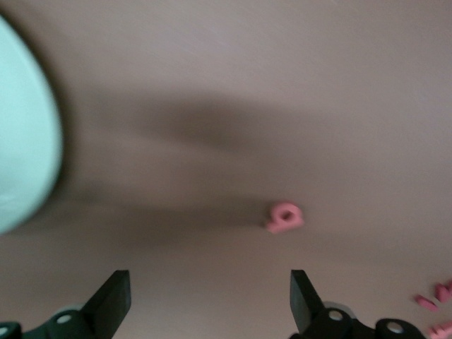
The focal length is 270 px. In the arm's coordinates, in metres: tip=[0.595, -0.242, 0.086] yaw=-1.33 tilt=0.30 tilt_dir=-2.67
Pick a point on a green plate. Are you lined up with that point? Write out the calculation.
Green plate: at (30, 126)
Spot straight below the gripper: (209, 202)
Gap right in the image ≈ -0.132 m
Gap up in the image ≈ 0.077 m
Image right, in the arm's axes = (cos(yaw), sin(yaw)) = (cos(-1.33), sin(-1.33)) = (0.238, -0.971)
Image up, in the arm's axes = (-sin(yaw), cos(yaw)) = (0.971, 0.238)
Move = gap right · image right + gap up · image up = -0.132 · (0.238, -0.971) + 0.077 · (0.971, 0.238) = (0.043, 0.146) m
Target = tip + move = (0.595, -0.242) + (0.043, 0.146) = (0.638, -0.096) m
Length of the move = √(0.043² + 0.146²) = 0.152 m
Lined up (within 0.02 m)? 0.152 ≥ 0.02, so no
